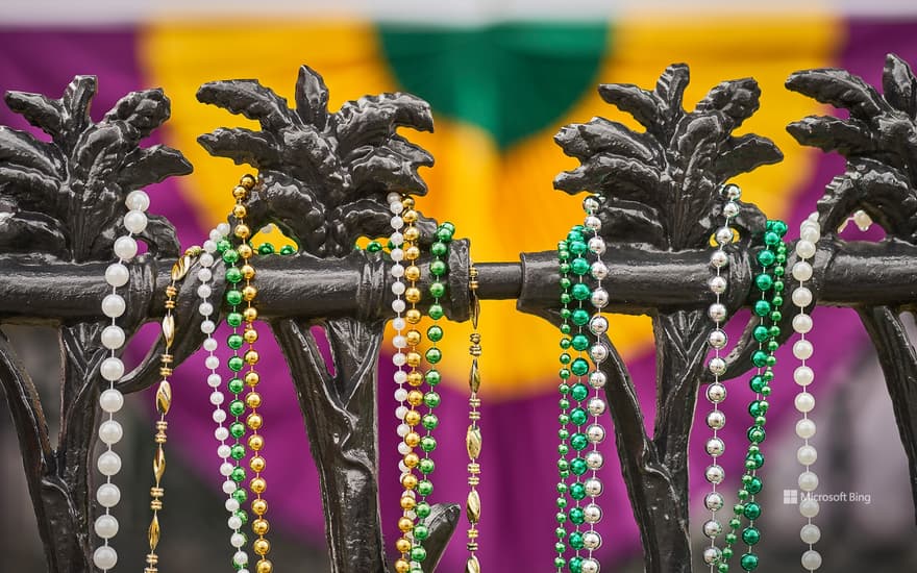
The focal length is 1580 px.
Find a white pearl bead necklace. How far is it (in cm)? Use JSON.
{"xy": [398, 342], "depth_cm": 76.7}
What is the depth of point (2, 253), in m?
0.774
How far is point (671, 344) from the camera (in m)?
0.780
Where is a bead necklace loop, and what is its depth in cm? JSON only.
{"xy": [718, 371], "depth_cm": 77.9}
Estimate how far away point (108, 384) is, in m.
0.770
